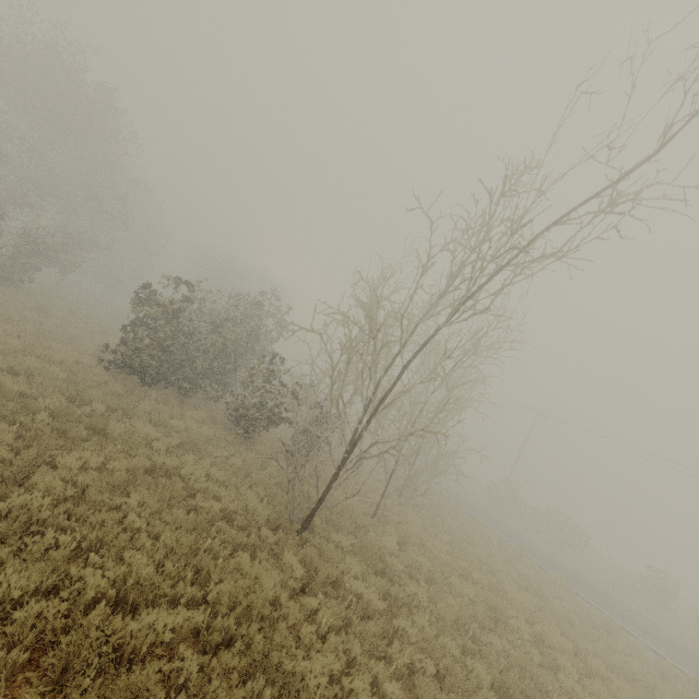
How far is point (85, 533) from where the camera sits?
17.7 ft

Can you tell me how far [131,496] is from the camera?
6.77 metres

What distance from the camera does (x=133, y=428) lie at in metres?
10.3

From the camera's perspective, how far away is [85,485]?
20.3 feet

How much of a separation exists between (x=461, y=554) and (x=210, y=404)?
13.9m

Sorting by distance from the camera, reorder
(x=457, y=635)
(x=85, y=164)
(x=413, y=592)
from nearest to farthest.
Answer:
1. (x=457, y=635)
2. (x=413, y=592)
3. (x=85, y=164)

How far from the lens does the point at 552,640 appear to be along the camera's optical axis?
974 centimetres

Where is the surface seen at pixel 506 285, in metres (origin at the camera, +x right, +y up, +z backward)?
(3.46, 1.41, -7.71)

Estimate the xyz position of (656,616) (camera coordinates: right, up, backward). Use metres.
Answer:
(19.68, -17.10, -22.38)

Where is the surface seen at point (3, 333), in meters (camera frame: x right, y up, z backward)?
(-11.79, 0.54, -11.92)

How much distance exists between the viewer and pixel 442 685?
6340 mm

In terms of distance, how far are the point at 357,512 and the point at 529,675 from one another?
6033mm

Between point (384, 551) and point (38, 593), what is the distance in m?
7.98

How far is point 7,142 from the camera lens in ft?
85.4

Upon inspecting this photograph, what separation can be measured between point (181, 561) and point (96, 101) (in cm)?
3484

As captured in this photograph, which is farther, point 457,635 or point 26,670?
point 457,635

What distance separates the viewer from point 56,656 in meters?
3.63

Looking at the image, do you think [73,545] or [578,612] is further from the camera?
[578,612]

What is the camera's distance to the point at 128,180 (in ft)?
97.9

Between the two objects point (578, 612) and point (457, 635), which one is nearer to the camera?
point (457, 635)

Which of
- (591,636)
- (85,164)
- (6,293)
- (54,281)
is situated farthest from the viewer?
(54,281)
